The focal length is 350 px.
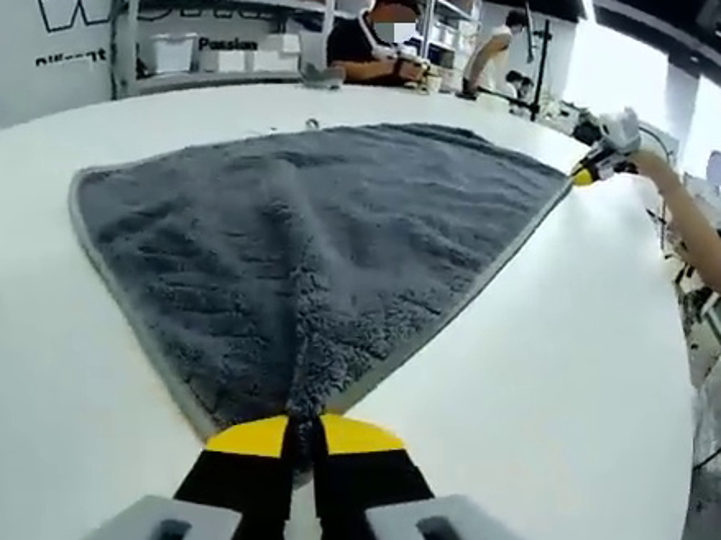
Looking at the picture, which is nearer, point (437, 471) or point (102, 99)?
point (437, 471)

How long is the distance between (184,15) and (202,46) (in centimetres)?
33.0

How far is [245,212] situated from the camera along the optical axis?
0.23 meters

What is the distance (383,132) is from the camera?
53.1 centimetres

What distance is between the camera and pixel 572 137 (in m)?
2.88

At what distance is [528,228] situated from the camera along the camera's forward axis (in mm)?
315

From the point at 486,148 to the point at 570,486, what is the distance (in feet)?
1.81

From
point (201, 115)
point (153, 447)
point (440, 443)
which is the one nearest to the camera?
point (153, 447)

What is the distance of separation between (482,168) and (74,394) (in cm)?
49.8

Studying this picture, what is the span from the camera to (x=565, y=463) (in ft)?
0.40

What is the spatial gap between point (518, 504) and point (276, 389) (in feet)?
0.36

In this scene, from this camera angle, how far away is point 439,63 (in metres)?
4.39

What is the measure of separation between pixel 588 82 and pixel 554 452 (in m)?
6.30

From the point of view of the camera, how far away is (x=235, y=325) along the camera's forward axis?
0.464 ft

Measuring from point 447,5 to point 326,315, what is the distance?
459.5 cm

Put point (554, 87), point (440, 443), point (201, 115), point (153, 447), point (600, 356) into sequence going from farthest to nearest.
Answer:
point (554, 87) → point (201, 115) → point (600, 356) → point (440, 443) → point (153, 447)

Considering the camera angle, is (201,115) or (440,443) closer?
(440,443)

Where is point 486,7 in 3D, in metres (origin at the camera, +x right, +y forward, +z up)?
(2.392, 4.468, 4.483)

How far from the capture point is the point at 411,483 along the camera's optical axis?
7.1 centimetres

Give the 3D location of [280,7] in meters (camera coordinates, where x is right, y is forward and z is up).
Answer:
(-0.592, 2.207, 2.170)

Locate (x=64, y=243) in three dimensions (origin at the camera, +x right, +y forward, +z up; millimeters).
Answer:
(-208, 179, 17)

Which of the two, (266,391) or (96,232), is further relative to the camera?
(96,232)

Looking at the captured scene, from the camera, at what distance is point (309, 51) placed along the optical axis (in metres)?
1.59
